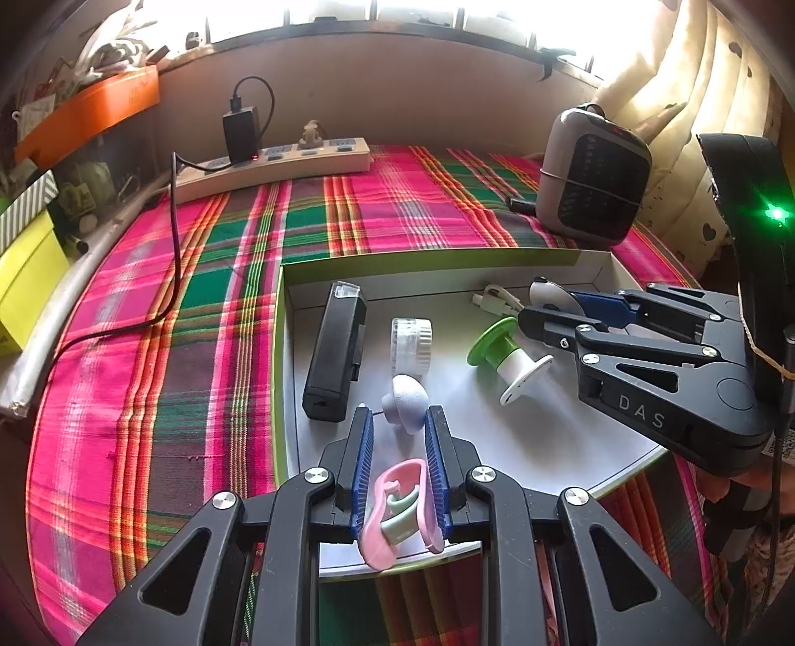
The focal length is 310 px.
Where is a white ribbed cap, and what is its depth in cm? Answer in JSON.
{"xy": [410, 346], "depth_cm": 13.8}
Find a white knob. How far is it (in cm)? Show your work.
Location: (405, 403)
Edges: (396, 424), (418, 381)
Apparent size = sqrt((418 - 396)^2 + (424 - 381)^2) = 48 px
True size ≈ 2.0 cm
Depth = focal length * true size / apparent size = 310 * 2.0 / 48 = 12.9 cm
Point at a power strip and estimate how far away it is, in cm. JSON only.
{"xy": [278, 164], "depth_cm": 28.9}
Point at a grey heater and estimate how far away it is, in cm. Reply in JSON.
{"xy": [592, 179], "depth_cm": 21.0}
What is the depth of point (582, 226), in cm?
24.7
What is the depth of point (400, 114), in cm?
40.6
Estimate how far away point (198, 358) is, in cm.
15.4
